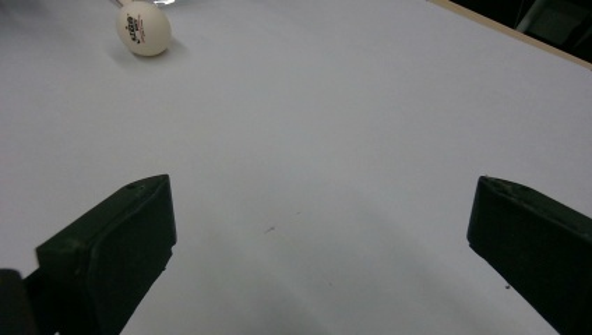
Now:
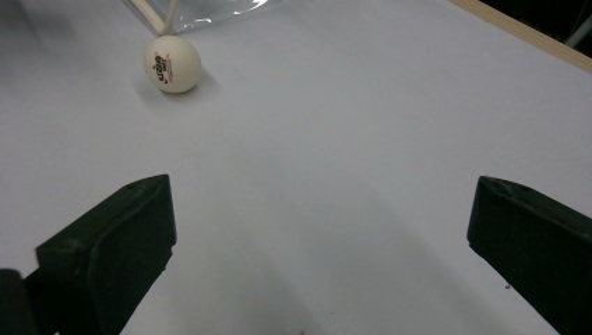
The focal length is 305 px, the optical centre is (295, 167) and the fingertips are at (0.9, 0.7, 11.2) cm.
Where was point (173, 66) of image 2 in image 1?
[144, 26]
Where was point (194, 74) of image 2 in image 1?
[164, 37]
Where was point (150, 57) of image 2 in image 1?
[122, 18]
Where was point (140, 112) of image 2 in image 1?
[115, 75]
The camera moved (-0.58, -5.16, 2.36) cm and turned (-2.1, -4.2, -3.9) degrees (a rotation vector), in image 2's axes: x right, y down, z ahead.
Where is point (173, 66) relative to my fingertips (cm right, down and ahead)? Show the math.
Match in image 1: (144, 26)
Lens distortion: small
Without the rotation = (144, 26) rotated by (2.1, 4.2, 3.9) degrees = (178, 8)
Shift in y = 8 - 66 = -58 px
Pixels from centre = 8 - 167 = -159 px
Depth = (focal length * move down - pixels from centre * move ahead) / shift = (305 * (-5.16) - (-159) * 2.36) / (-58) = (-1573.8 - (-375.24)) / (-58) = -1198.56 / (-58) = 20.7 cm
Right of the camera = (x - centre x) * depth / focal length = (173 - 295) * 20.7 / 305 = -8.3 cm
Down from the camera = (y - centre y) * depth / focal length = (66 - 167) * 20.7 / 305 = -6.9 cm
From the fingertips = (right, down, depth) - fingertips = (-8.3, -6.9, 20.7) - (0.9, 0.7, 11.2) = (-9.2, -7.6, 9.5) cm
Between the fingers? no
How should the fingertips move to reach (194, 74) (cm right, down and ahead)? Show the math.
Match in image 1: (164, 37)
Lens distortion: small
Without the rotation = (164, 37) rotated by (2.1, 4.2, 3.9) degrees = (197, 20)
Shift in y = 20 - 74 = -54 px
Pixels from centre = 20 - 167 = -147 px
Depth = (focal length * move down - pixels from centre * move ahead) / shift = (305 * (-5.16) - (-147) * 2.36) / (-54) = (-1573.8 - (-346.92)) / (-54) = -1226.88 / (-54) = 22.7 cm
Right of the camera = (x - centre x) * depth / focal length = (194 - 295) * 22.7 / 305 = -7.5 cm
Down from the camera = (y - centre y) * depth / focal length = (74 - 167) * 22.7 / 305 = -6.9 cm
From the fingertips = (right, down, depth) - fingertips = (-7.5, -6.9, 22.7) - (0.9, 0.7, 11.2) = (-8.4, -7.6, 11.5) cm
Between the fingers? no
